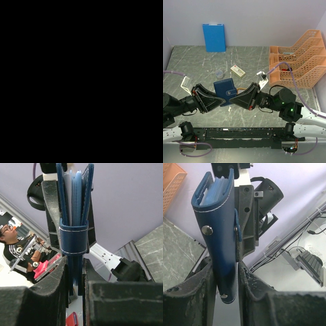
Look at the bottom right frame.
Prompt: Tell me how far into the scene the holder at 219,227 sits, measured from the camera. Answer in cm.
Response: ~9.4 cm

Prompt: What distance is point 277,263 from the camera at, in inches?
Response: ~43.1 in

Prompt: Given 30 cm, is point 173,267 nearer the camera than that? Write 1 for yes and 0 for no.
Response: 0

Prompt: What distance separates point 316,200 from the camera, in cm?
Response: ~77.6 cm

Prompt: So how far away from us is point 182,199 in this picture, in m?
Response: ~0.763 m

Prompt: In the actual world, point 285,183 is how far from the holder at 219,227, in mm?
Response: ~739 mm

